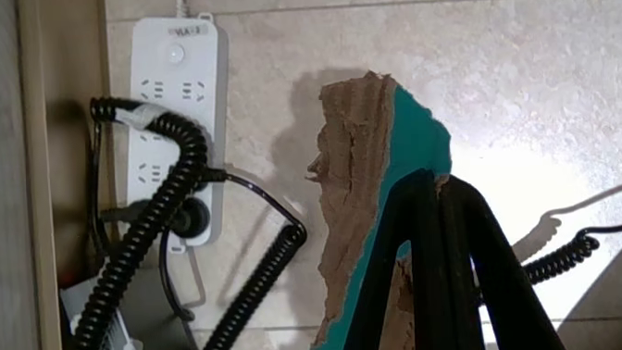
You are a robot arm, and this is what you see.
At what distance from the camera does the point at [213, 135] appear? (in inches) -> 24.8 inches
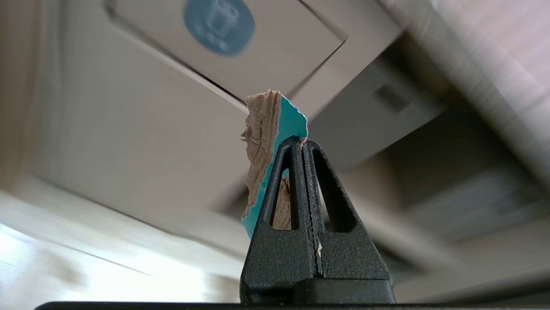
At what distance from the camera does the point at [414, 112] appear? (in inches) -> 23.3 inches
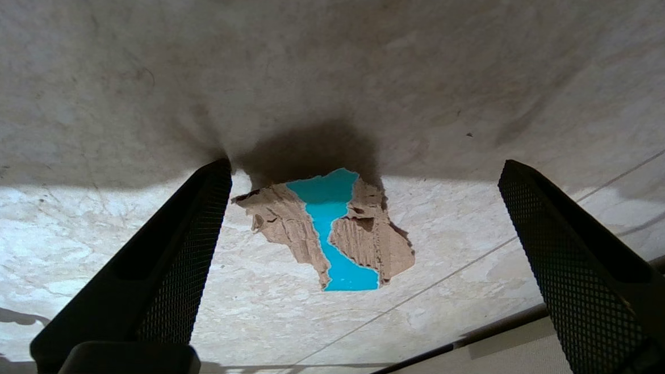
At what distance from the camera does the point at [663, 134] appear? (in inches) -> 5.4 inches
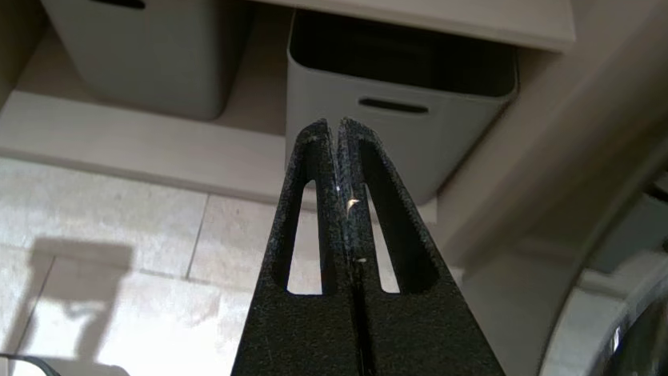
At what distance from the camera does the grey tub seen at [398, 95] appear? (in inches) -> 22.4 inches
